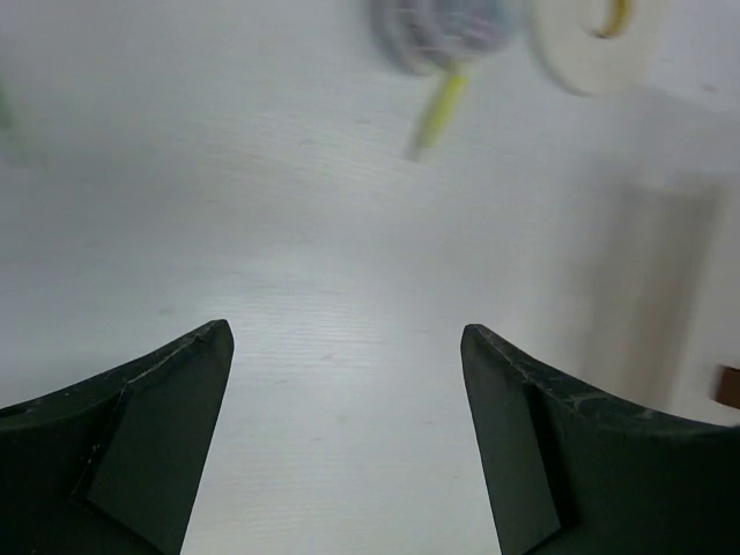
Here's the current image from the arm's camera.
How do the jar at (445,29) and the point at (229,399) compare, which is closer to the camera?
The jar at (445,29) is nearer.
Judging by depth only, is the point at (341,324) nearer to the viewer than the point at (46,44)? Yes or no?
No
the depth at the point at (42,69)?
Maybe 0.189 metres.
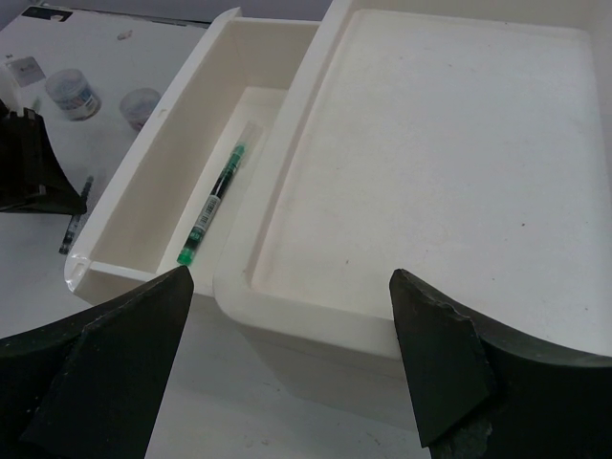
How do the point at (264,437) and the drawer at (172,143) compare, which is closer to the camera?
The drawer at (172,143) is nearer.
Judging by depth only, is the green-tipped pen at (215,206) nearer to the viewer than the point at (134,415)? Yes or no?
No
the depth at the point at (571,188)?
Maybe 0.187 metres.
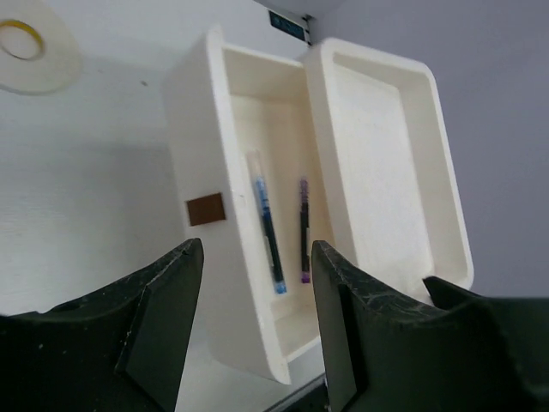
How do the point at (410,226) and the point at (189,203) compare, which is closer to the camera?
The point at (189,203) is nearer.
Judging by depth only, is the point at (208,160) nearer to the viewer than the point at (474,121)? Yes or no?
Yes
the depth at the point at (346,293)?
Maybe 0.086 metres.
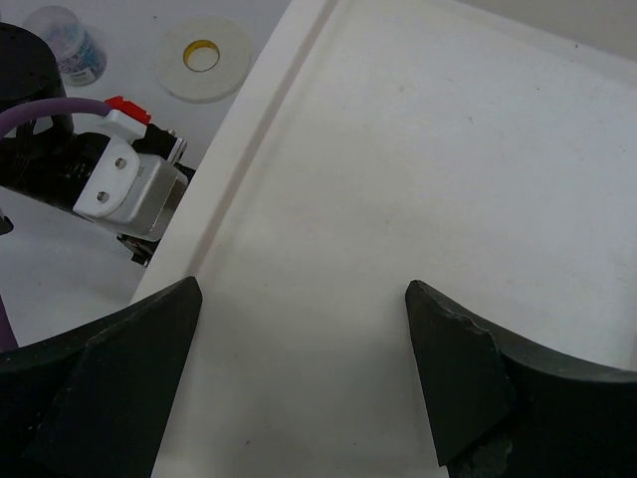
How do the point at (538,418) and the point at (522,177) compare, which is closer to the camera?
The point at (538,418) is nearer.
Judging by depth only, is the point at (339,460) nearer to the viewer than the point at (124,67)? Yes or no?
Yes
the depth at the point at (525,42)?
Maybe 0.185 metres.
